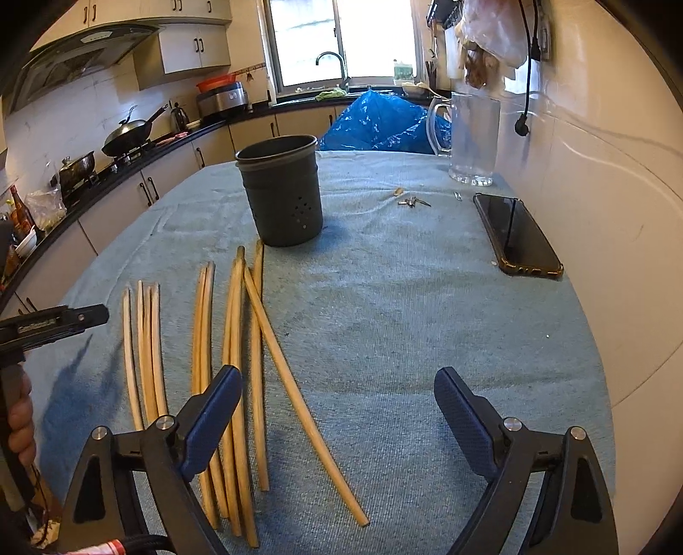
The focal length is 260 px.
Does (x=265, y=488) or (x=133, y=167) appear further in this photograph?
(x=133, y=167)

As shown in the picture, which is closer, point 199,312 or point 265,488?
point 265,488

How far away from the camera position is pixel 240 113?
133.5cm

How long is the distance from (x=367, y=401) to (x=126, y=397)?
190 millimetres

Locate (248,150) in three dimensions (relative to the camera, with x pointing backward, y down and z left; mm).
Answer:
(-231, -150, 91)

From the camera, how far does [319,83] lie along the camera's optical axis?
153.4cm

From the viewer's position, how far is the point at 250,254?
0.860 feet

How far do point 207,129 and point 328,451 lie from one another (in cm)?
166.5

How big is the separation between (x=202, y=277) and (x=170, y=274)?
59 mm

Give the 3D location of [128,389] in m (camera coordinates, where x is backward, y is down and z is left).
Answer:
(-0.155, 0.078, 0.173)

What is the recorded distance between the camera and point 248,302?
212mm

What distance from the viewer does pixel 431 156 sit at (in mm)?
450

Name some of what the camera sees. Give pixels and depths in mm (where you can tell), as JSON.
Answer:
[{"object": "black phone", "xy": [517, 232], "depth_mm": 238}, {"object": "blue-grey table cloth", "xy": [405, 325], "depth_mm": 183}, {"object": "blue plastic bag", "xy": [384, 124], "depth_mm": 654}, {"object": "clear pitcher", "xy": [471, 136]}, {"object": "dark grey utensil holder", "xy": [282, 192], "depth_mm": 221}]

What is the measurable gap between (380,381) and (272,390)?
6.8 centimetres

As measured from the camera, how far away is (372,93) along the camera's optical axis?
605mm

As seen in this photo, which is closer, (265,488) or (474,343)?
(265,488)

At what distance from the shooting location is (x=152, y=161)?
88.7 centimetres

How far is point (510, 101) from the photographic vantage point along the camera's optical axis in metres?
0.456
